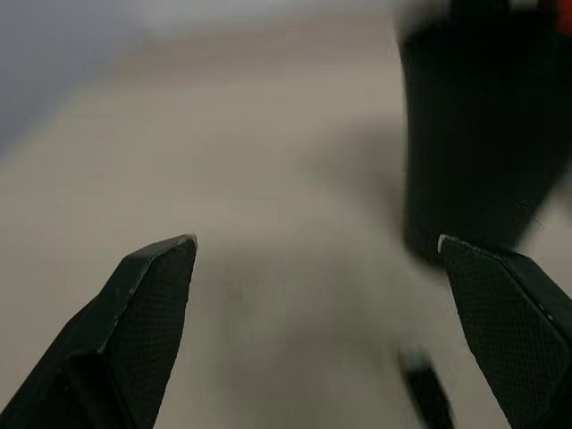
Input: The spot at (x=147, y=302) to the spot at (x=538, y=298), how far (cm)?
Output: 7.4
Input: How far does the camera sit from the spot at (x=147, y=302) (cm)?
Output: 6.9
Input: please estimate depth for the spot at (x=519, y=403)
(Unit: cm)
Output: 6.8
Input: which one closer to camera, the spot at (x=538, y=298) or the spot at (x=177, y=307)?
Output: spot at (x=538, y=298)
Input: If I drew a straight line from the spot at (x=519, y=403) to the spot at (x=160, y=340), how long would it be (cm)?
Output: 7.3
